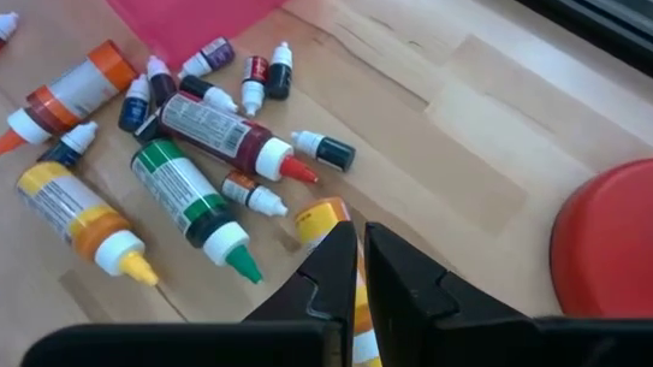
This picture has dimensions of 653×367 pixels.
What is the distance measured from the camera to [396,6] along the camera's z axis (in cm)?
33.6

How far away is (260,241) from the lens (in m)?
0.275

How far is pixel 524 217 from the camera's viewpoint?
269 mm

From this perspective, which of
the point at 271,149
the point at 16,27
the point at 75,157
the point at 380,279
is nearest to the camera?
the point at 380,279

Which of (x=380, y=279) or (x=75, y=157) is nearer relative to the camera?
(x=380, y=279)

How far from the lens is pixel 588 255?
0.234 m

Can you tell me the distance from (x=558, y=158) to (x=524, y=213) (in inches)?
2.00

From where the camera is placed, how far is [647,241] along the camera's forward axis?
23.3cm

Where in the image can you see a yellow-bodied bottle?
(330, 222)

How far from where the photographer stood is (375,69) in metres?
0.316

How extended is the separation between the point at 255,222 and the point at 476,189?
0.159 meters

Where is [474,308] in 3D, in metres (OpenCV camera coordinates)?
(0.024, 0.020, 0.062)

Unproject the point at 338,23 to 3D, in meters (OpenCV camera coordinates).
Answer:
(0.010, -0.138, 0.335)

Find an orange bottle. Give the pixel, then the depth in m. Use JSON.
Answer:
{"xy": [76, 88], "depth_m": 0.292}

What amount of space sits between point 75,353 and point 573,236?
0.893ft

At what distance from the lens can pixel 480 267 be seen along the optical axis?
260 millimetres

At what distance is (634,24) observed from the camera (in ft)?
0.966

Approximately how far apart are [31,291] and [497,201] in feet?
1.089

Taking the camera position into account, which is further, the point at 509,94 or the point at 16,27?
the point at 16,27
